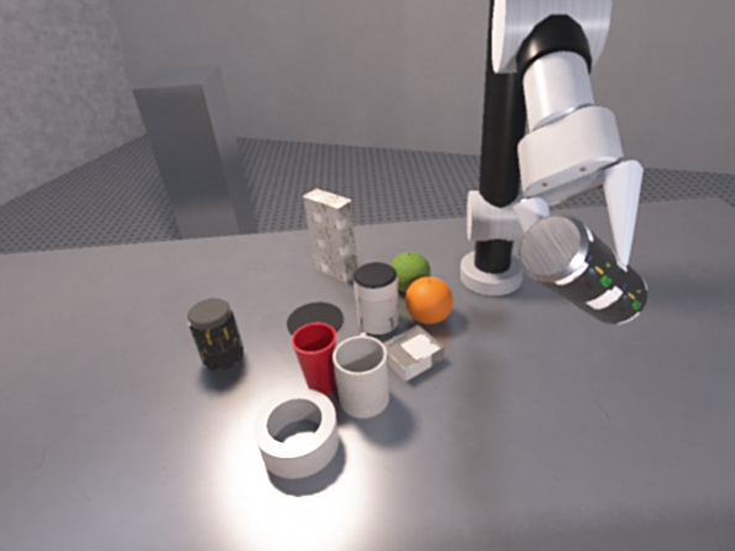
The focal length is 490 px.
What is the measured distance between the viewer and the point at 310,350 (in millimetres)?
756

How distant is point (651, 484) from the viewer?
1.962 ft

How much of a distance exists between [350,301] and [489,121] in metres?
0.407

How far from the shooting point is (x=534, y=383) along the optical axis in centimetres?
74.0

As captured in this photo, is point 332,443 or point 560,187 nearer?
point 560,187

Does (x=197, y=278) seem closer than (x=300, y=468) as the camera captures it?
No

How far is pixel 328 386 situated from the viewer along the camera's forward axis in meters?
0.742

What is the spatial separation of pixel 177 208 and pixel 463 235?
1.404m

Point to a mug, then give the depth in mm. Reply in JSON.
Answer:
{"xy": [361, 386], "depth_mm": 671}

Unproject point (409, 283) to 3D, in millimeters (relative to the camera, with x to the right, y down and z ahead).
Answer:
(79, 15, 902)

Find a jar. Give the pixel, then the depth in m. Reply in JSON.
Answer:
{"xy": [216, 333], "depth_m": 0.759}

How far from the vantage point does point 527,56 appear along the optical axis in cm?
46.7

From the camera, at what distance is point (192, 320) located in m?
0.754

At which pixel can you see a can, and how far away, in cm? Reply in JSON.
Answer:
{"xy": [376, 298], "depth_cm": 80.0}

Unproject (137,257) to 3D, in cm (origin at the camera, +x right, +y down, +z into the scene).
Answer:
(-52.6, -4.1, 112.1)

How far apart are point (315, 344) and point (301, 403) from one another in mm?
97

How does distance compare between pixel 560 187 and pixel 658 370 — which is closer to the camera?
pixel 560 187

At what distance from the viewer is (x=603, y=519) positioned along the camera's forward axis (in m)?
0.567

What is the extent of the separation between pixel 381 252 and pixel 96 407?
0.603m

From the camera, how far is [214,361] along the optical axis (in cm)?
79.0
